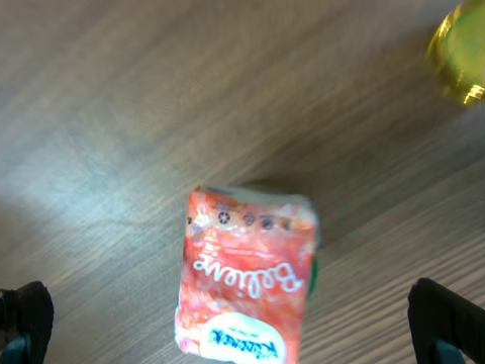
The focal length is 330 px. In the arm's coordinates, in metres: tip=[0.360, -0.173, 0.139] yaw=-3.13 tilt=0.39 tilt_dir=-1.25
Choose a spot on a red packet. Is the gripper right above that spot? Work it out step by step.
Red packet: pixel (243, 273)
Where the gripper would land: (246, 260)
Offset right in the image ≈ -0.001 m
Offset up in the image ≈ -0.005 m
Image right, in the arm's axes = (cos(yaw), sin(yaw)) = (cos(-3.13), sin(-3.13)) = (-1.000, -0.012)
Image up, in the arm's axes = (-sin(yaw), cos(yaw)) = (0.012, -1.000)
Move = offset right × image right + offset up × image up = -0.001 × (-1.000, -0.012) + (-0.005) × (0.012, -1.000) = (0.001, 0.005) m
Goal = tip + move = (0.360, -0.173) + (0.001, 0.005) = (0.361, -0.168) m
Length of the move = √(0.001² + 0.005²) = 0.005 m
Lined up (within 0.02 m)? 0.005 < 0.02, so yes
